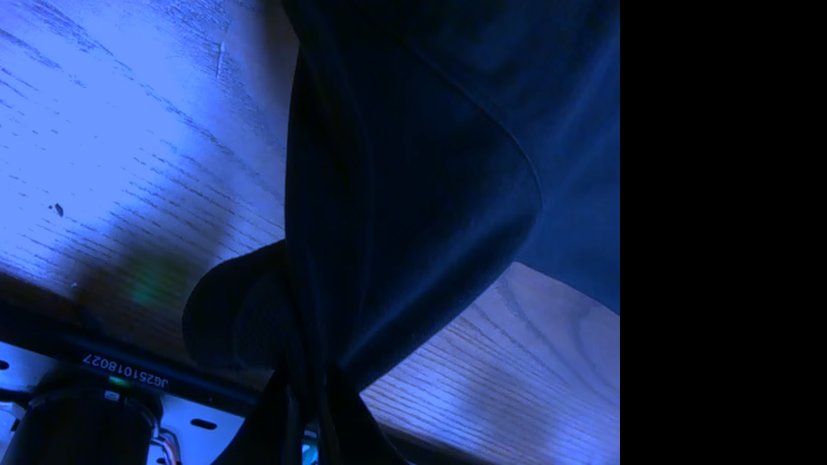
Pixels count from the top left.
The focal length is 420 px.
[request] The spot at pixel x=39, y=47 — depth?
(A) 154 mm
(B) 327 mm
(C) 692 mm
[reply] A
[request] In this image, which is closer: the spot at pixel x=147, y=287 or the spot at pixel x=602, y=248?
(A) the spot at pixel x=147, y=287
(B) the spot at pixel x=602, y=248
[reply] A
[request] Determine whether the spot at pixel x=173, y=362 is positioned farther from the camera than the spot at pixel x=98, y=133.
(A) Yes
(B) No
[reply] A
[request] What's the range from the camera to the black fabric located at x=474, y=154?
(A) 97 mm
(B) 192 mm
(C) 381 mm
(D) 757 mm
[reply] B
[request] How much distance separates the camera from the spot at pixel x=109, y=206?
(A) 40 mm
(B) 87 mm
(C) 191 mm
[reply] C
